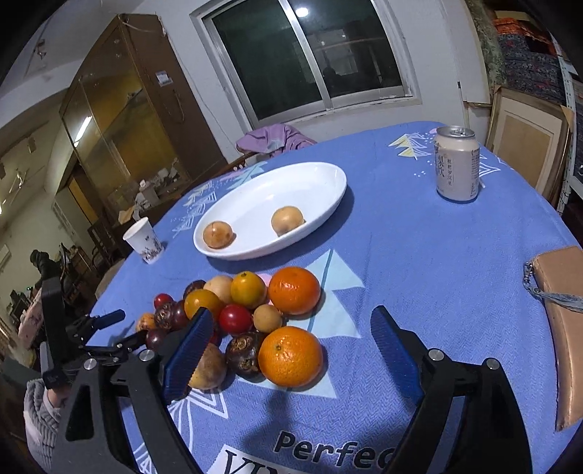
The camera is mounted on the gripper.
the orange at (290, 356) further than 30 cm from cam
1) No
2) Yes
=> 1
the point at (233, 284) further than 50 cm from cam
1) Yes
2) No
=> 2
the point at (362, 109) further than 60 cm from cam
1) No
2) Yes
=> 2
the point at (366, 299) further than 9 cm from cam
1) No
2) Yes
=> 2
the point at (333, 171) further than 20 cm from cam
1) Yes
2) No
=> 1
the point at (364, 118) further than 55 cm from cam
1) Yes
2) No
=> 1
